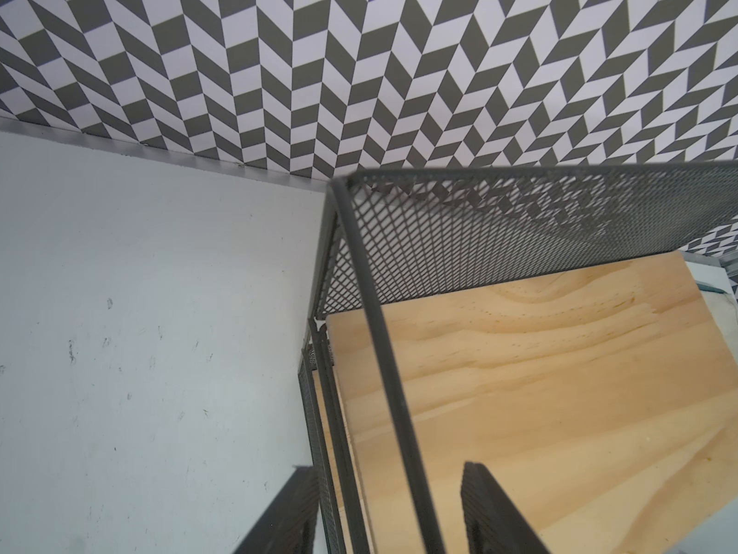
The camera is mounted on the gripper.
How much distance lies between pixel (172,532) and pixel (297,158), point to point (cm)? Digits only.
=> 33.0
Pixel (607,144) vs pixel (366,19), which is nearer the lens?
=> pixel (366,19)
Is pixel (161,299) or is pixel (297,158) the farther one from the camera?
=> pixel (297,158)
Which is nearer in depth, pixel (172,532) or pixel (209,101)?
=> pixel (172,532)
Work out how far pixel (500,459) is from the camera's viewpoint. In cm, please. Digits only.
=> 15.3
